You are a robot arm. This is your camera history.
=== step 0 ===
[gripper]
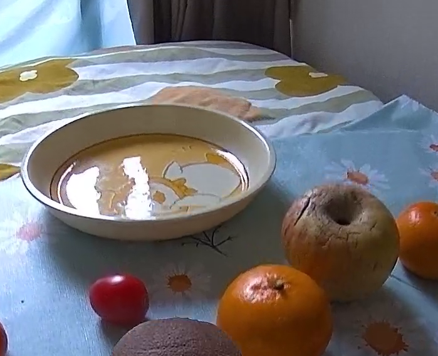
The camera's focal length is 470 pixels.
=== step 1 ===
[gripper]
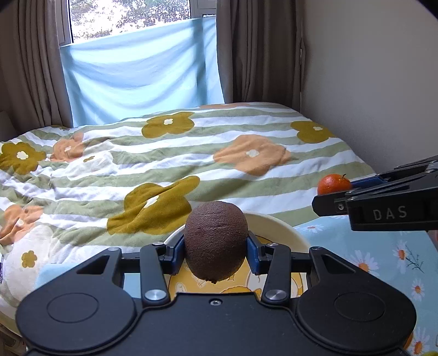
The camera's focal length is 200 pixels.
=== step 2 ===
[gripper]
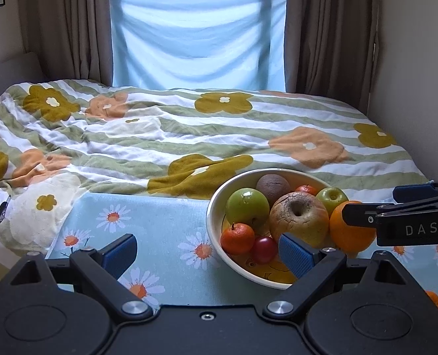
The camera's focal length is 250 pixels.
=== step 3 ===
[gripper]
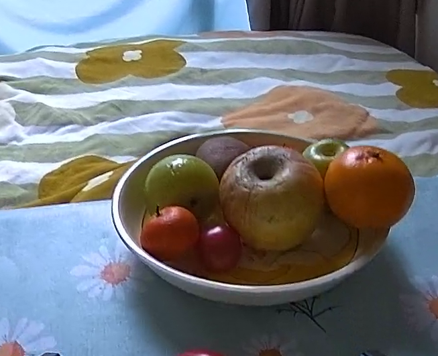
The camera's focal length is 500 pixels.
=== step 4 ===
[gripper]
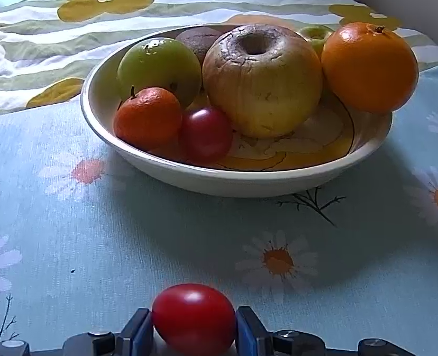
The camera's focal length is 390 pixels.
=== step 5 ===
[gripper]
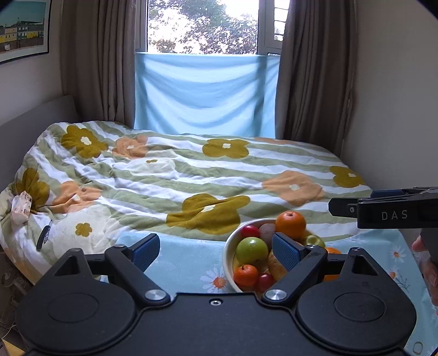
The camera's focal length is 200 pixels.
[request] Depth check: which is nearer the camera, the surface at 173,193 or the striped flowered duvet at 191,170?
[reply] The surface at 173,193.
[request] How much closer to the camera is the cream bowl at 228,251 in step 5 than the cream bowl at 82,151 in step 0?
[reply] 0.08 m.
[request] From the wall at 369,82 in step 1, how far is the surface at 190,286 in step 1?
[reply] 1.05 m.
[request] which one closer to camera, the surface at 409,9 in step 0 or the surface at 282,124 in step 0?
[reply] The surface at 282,124 in step 0.
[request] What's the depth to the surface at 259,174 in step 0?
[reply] 0.36 m.
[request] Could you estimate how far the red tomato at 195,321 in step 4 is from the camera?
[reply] 0.13 m.
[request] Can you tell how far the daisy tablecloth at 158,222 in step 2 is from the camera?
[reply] 0.33 m.
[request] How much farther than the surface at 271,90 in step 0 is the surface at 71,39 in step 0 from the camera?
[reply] 0.47 m.
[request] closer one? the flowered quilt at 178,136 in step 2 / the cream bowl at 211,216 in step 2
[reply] The cream bowl.
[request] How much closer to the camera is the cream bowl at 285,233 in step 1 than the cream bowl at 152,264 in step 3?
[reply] 0.05 m.
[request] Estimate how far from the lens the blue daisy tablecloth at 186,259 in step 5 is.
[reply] 0.36 m.
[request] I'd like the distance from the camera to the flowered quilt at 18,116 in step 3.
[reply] 0.96 m.
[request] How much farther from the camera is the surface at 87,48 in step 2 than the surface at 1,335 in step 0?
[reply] 0.99 m.
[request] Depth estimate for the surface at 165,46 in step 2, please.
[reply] 1.37 m.
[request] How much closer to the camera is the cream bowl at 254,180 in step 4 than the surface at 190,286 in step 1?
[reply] 0.04 m.
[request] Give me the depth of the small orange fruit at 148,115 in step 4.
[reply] 0.20 m.
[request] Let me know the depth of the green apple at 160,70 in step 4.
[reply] 0.23 m.
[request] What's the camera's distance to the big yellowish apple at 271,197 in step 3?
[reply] 0.31 m.
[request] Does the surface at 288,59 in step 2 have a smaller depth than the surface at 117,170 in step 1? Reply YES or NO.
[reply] NO.
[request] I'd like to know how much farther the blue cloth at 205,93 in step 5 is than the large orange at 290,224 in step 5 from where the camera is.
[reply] 1.08 m.
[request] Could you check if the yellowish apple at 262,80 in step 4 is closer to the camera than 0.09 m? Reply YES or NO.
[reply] NO.
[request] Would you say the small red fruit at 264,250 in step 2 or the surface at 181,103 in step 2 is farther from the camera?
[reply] The surface at 181,103 in step 2.
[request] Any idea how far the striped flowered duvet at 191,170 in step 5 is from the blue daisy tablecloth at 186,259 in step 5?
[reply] 0.65 m.
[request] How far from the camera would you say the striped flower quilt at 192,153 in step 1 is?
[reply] 0.78 m.
